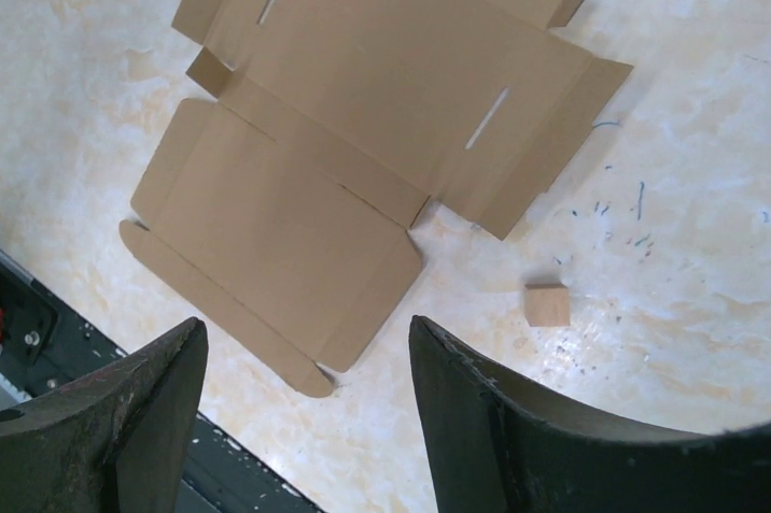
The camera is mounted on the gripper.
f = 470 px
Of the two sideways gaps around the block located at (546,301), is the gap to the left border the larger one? yes
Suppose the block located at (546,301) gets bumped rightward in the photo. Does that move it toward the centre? no
